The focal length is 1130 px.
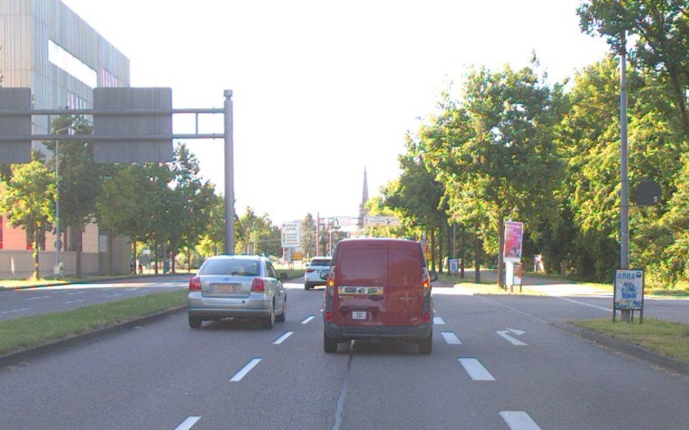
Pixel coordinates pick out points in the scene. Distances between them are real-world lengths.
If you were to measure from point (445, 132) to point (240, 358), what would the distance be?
33620 mm

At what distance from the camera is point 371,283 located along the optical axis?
16977 millimetres

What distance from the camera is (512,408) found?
1152cm

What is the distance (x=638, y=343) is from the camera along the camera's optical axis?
18.6m

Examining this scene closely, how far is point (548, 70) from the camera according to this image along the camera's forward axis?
163ft

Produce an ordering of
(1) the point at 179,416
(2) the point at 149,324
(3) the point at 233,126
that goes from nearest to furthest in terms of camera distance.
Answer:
(1) the point at 179,416 → (2) the point at 149,324 → (3) the point at 233,126

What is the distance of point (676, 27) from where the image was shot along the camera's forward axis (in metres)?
18.9

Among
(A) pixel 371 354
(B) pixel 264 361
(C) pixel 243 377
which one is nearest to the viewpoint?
(C) pixel 243 377

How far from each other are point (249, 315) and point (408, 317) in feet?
19.4

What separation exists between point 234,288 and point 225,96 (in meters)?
25.8

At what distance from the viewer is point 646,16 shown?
18.9 m

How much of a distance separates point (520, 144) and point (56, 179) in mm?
33985

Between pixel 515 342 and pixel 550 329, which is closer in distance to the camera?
pixel 515 342

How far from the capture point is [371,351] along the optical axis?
60.4 feet

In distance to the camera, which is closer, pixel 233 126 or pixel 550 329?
pixel 550 329

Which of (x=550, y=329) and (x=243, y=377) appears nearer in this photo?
(x=243, y=377)

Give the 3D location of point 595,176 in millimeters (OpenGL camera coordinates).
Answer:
(13603, 2025, -60650)

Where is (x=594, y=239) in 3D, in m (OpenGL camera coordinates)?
(13.49, -1.26, -60.25)

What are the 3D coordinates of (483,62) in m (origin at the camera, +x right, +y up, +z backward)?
(6.20, 6.46, -50.19)

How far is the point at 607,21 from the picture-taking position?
63.8ft

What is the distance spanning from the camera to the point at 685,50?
1880 cm

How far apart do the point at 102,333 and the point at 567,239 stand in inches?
1894

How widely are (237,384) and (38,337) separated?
4.96m
